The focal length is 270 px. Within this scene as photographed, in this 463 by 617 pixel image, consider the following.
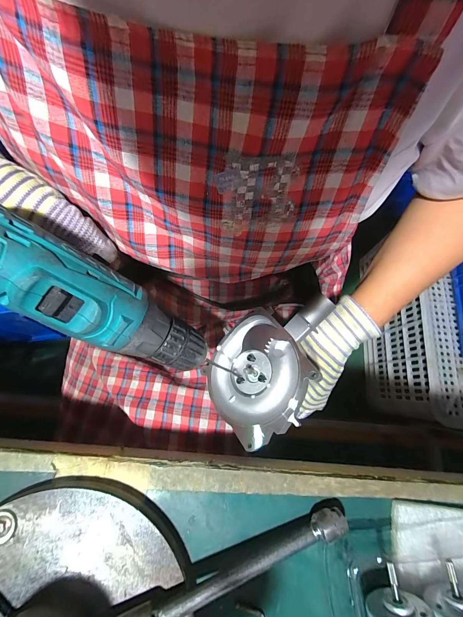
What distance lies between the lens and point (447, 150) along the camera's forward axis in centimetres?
21.9

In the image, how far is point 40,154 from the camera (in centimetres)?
17.4

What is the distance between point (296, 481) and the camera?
0.227m

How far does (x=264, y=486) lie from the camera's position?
226mm

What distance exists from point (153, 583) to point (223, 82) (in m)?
0.309

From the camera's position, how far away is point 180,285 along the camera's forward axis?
0.307m

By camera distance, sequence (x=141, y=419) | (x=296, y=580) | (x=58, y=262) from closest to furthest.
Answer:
(x=58, y=262) → (x=296, y=580) → (x=141, y=419)

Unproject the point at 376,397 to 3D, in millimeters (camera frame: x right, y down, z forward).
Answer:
(480, 295, 895)

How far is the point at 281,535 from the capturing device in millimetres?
206

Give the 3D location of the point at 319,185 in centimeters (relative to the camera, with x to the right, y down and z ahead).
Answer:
(5.1, -7.1, 15.7)

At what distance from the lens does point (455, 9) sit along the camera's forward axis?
0.336 ft

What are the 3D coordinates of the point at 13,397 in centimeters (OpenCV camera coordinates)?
(-64.6, 26.6, 80.5)

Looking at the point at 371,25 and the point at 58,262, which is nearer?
the point at 371,25

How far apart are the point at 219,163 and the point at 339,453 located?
3.655ft

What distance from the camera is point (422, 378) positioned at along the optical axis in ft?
2.248

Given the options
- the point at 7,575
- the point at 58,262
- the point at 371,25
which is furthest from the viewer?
the point at 7,575

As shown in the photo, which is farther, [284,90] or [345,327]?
[345,327]

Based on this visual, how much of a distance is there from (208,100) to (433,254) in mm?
254

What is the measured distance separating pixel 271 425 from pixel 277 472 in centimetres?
3.7

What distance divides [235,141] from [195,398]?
25.2cm

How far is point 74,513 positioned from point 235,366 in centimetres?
17.4

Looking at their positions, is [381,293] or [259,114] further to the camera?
[381,293]

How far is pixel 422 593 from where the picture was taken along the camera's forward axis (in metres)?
0.196
